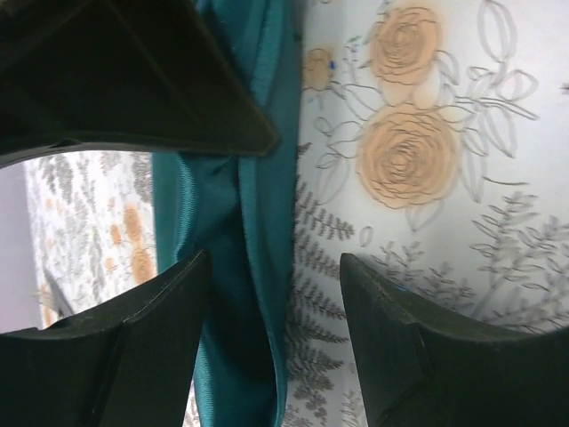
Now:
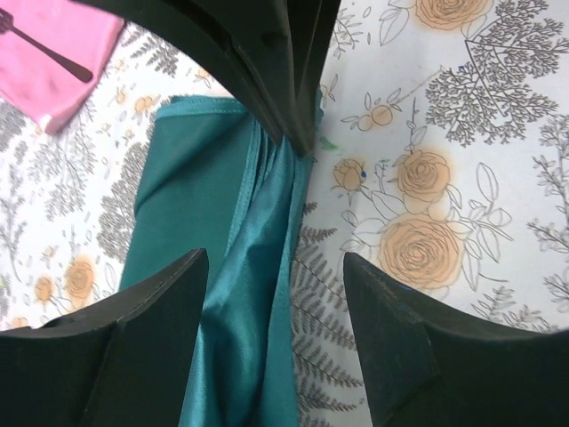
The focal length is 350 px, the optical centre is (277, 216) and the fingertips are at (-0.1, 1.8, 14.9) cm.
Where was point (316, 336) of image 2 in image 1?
[305, 267]
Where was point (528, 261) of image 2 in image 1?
[561, 149]
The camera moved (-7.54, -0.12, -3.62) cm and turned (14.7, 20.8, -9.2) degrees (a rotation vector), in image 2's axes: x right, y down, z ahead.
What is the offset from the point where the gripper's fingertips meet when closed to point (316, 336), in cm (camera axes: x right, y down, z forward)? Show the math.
Same point in image 1: (305, 267)
Lens distortion: small
Corrected for the turn = (305, 267) rotated by (-14.7, -20.8, 9.2) degrees = (154, 363)
Disparity in x = 154 - 316 = -162 px
Pixels from centre = 154 - 277 = -123 px
Depth = (focal length * move right - pixels from centre * move ahead) / disparity = (350 * (-7.54) - (-123) * (-3.62)) / (-162) = (-2639 - 445.26) / (-162) = -3084.26 / (-162) = 19.0 cm
Right of the camera = (x - centre x) * depth / focal length = (316 - 277) * 19.0 / 350 = 2.1 cm
Down from the camera = (y - centre y) * depth / focal length = (336 - 216) * 19.0 / 350 = 6.5 cm
Offset = (right, down, depth) - fingertips = (2.1, 6.5, 19.0) - (-0.1, 1.8, 14.9) = (2.2, 4.7, 4.1) cm
Would closing now pinch that exact spot? no
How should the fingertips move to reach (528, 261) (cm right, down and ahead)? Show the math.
Same point in image 1: (561, 149)
Lens distortion: small
Corrected for the turn = (561, 149) rotated by (-14.7, -20.8, 9.2) degrees = (391, 273)
Disparity in x = 391 - 528 = -137 px
Pixels from centre = 391 - 277 = 114 px
Depth = (focal length * move right - pixels from centre * move ahead) / disparity = (350 * (-7.54) - 114 * (-3.62)) / (-137) = (-2639 - (-412.68)) / (-137) = -2226.32 / (-137) = 16.3 cm
Right of the camera ≈ 11.9 cm
Down from the camera ≈ 2.1 cm
Offset = (right, down, depth) - fingertips = (11.9, 2.1, 16.3) - (-0.1, 1.8, 14.9) = (12.0, 0.3, 1.4) cm
Would closing now pinch that exact spot? no
